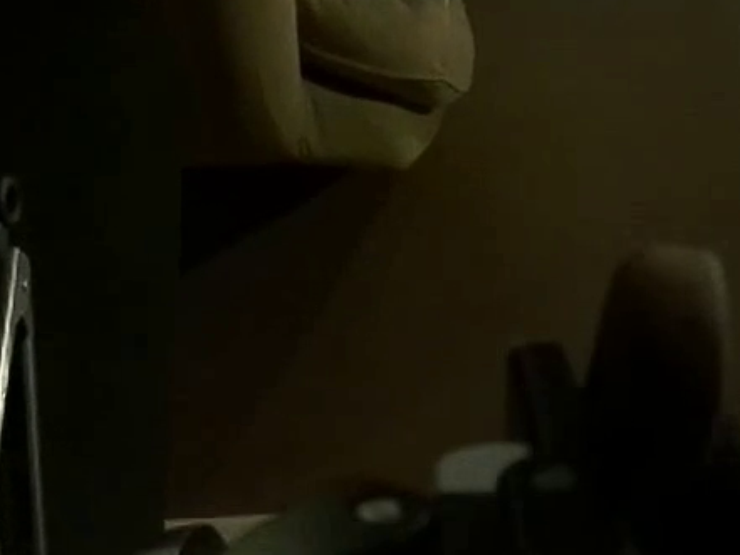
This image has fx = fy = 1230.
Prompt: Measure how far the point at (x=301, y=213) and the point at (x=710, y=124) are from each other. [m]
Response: 0.78

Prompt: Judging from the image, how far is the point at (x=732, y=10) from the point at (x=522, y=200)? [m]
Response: 0.53

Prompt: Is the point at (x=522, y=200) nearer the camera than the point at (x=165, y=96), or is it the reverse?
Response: point at (x=165, y=96)

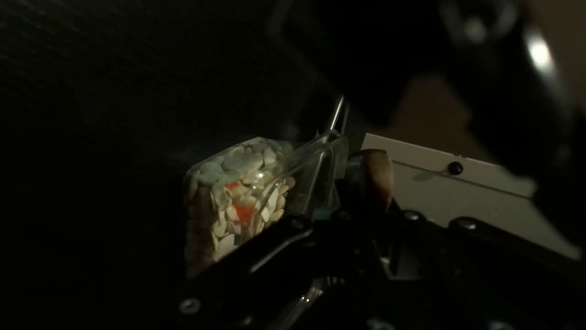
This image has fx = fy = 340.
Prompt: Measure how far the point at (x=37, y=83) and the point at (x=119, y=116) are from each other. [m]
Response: 0.04

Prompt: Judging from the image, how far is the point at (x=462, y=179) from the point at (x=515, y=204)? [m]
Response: 0.27

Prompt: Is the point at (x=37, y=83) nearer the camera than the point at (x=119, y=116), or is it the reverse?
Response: point at (x=37, y=83)

